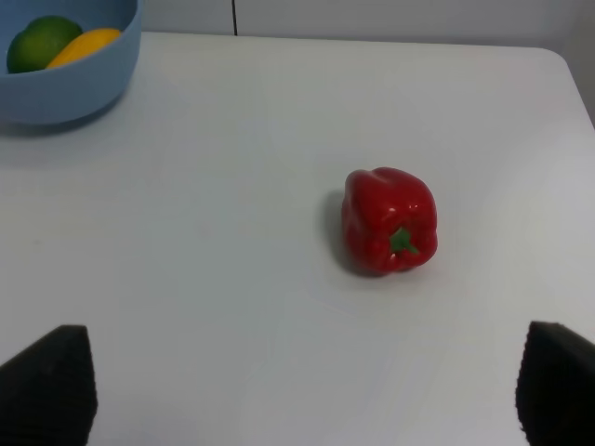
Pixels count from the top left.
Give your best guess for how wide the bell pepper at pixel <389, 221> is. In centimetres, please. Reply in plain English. For the bell pepper at pixel <389, 221>, the width is 7.6 cm.
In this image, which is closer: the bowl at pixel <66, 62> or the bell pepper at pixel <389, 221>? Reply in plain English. Comparing how far the bowl at pixel <66, 62> and the bell pepper at pixel <389, 221> are from the camera, the nearer is the bell pepper.
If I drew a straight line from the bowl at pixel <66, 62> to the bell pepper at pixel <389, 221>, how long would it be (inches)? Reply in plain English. The segment joining the bowl at pixel <66, 62> and the bell pepper at pixel <389, 221> has a length of 13.1 in.
